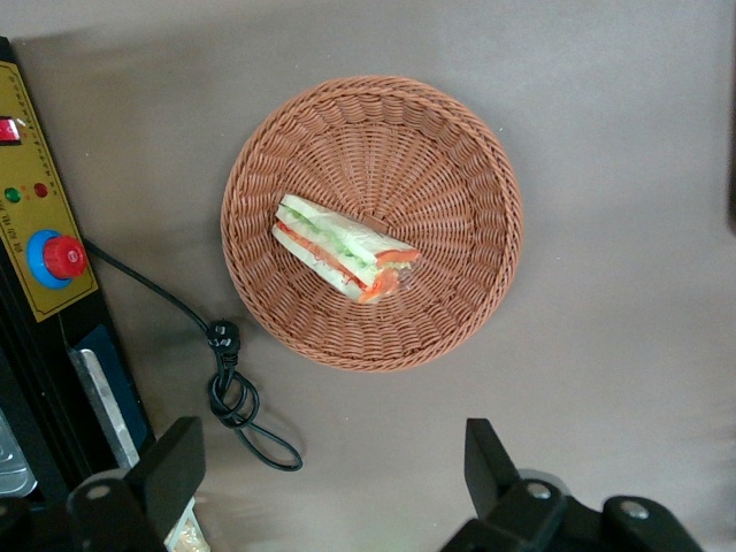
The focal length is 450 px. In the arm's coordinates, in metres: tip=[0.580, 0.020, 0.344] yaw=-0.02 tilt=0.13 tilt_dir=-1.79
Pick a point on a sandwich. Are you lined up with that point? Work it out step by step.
Sandwich: pixel (346, 246)
Spot straight below the gripper: (361, 267)
Gap right in the image: about -0.014 m
Gap up in the image: about 0.014 m
Image right, in the arm's axes = (cos(yaw), sin(yaw)) = (cos(-0.02), sin(-0.02)) = (1.000, -0.020)
Image up, in the arm's axes = (-sin(yaw), cos(yaw)) = (0.020, 1.000)
Move = gap right * image right + gap up * image up = -0.014 * (1.000, -0.020) + 0.014 * (0.020, 1.000) = (-0.014, 0.014) m
New position = tip + move = (0.580, 0.020) + (-0.014, 0.014) = (0.566, 0.034) m
Length of the move = sqrt((-0.014)^2 + 0.014^2) = 0.01980 m
Lined up (within 0.02 m)? 0.01980 < 0.02, so yes
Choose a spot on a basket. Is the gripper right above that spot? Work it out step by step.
Basket: pixel (460, 161)
Spot straight below the gripper: (361, 267)
Gap right in the image: about 0.095 m
Gap up in the image: about 0.083 m
Image right, in the arm's axes = (cos(yaw), sin(yaw)) = (cos(-0.02), sin(-0.02)) = (1.000, -0.020)
Image up, in the arm's axes = (-sin(yaw), cos(yaw)) = (0.020, 1.000)
Move = gap right * image right + gap up * image up = 0.095 * (1.000, -0.020) + 0.083 * (0.020, 1.000) = (0.097, 0.081) m
New position = tip + move = (0.580, 0.020) + (0.097, 0.081) = (0.677, 0.101) m
Length of the move = sqrt(0.097^2 + 0.081^2) = 0.126 m
Lined up (within 0.02 m)? 0.126 >= 0.02, so no
